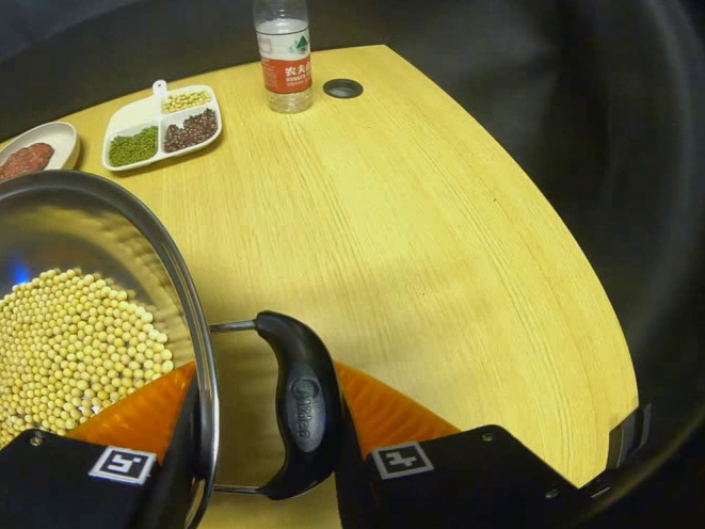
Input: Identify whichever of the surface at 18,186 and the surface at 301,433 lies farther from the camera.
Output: It would be the surface at 18,186.
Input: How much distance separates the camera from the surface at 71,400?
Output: 133 mm, roughly.
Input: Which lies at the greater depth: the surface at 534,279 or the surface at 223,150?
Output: The surface at 223,150.
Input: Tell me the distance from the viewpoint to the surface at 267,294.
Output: It's 263 mm away.
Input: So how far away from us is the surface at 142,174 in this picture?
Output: 330 mm.
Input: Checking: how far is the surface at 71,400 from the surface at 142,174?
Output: I'd say 299 mm.
